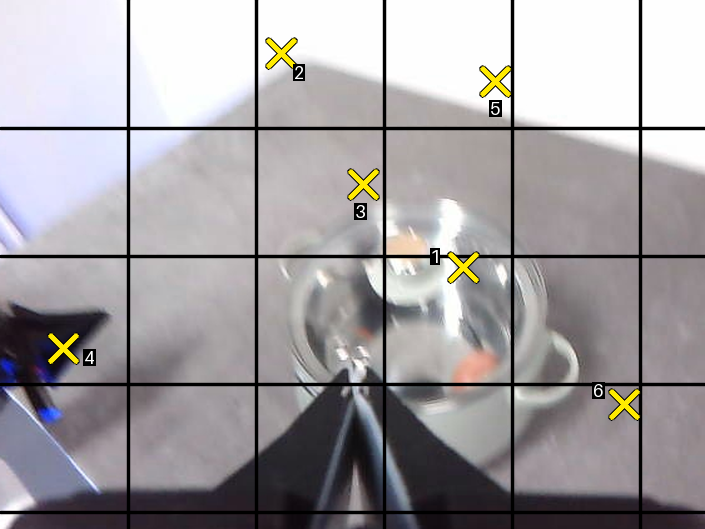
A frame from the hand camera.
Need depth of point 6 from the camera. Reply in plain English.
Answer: The z-distance from the camera to point 6 is 22.0 in.
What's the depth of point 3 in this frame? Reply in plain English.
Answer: The distance between the lens and point 3 is 33.7 in.
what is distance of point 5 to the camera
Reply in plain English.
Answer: In camera coordinates, point 5 has a depth of 36.0 in.
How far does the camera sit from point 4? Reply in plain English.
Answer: Relative to the camera, point 4 sits at a depth of 21.6 in.
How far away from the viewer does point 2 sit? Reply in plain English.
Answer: The distance between the camera and point 2 comes out to 47.5 in.
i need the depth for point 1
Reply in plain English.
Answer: By my estimate, point 1 is 22.7 in from the camera.
